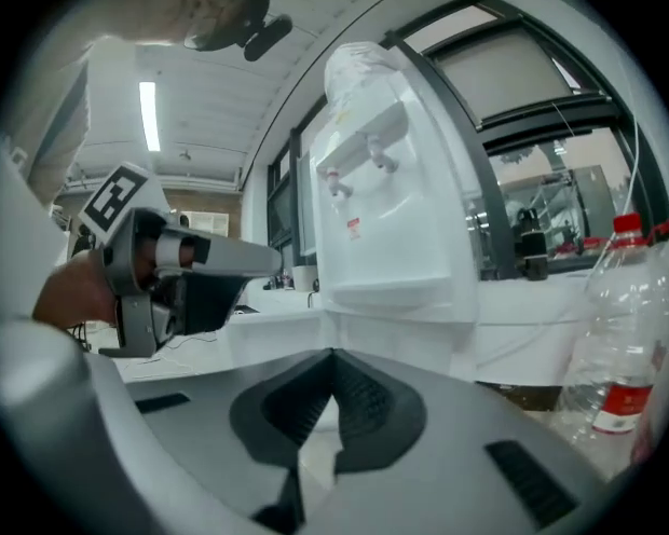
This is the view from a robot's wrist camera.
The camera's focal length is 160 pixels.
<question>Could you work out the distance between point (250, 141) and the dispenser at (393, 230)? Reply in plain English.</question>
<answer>3.223 m</answer>
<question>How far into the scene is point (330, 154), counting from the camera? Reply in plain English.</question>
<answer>Maybe 0.319 m.</answer>
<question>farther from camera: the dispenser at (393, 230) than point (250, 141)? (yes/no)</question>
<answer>no</answer>
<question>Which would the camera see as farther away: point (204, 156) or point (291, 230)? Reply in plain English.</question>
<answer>Point (204, 156), it's more distant.</answer>
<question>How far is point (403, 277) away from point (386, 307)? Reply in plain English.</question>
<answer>They're about 0.054 m apart.</answer>
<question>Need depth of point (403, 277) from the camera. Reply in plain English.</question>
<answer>About 0.242 m from the camera.</answer>
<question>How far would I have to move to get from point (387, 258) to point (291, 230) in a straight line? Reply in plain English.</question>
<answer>Straight line: 1.661 m.</answer>
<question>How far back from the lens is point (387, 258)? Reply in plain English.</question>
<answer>The depth is 0.263 m.</answer>
